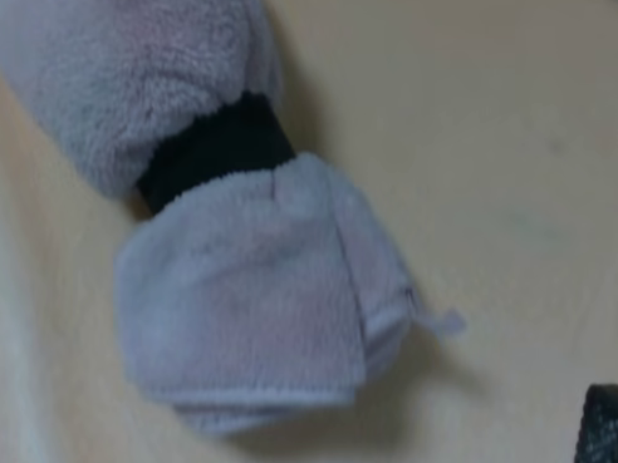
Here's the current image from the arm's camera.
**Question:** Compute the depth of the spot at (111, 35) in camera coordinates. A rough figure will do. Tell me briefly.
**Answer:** About 22 cm.

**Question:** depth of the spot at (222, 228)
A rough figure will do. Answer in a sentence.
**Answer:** I'd say 22 cm.

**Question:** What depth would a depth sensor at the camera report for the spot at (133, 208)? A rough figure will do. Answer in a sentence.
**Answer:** The spot at (133, 208) sits about 30 cm away.

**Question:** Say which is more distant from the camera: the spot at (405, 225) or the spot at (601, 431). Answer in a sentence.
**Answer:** The spot at (405, 225), it's more distant.

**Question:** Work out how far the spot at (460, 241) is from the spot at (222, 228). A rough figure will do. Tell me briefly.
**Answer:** About 13 cm.

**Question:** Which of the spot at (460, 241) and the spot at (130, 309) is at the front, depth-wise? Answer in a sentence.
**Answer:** It's the spot at (130, 309).

